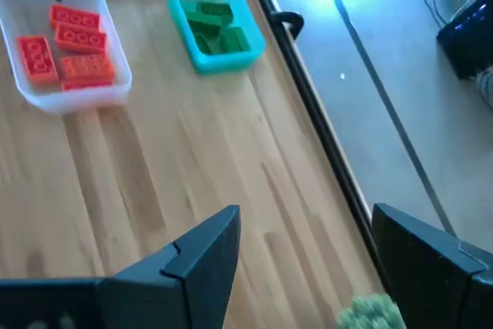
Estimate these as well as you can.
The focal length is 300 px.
Q: What is the length of the red block at column 33, row 45 at its widest or tallest, whichever is longer in cm?
A: 7.3
Q: Camera-wise, the green block at column 205, row 24 or the red block at column 33, row 45, which is closer?
A: red block
Q: please estimate depth for the orange block at column 84, row 18
Give it in cm.
A: 45.0
Q: So how far is the red block at column 33, row 45 from the green block at column 205, row 24 in cm?
A: 26.0
